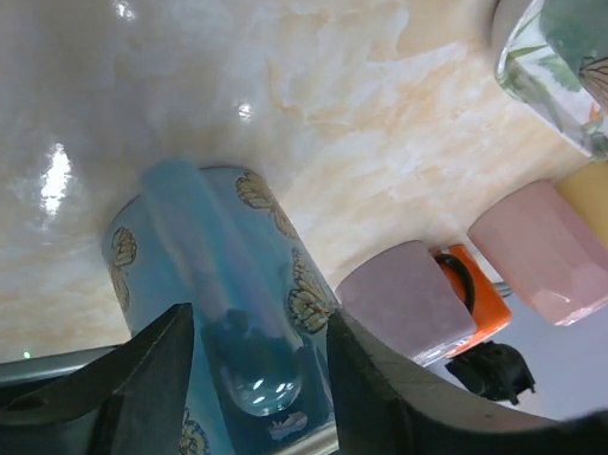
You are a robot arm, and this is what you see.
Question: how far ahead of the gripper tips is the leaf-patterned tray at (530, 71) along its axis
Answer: Approx. 142 millimeters.

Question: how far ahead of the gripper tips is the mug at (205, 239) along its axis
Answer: Approx. 28 millimeters.

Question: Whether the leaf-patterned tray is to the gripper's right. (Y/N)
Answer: Y.

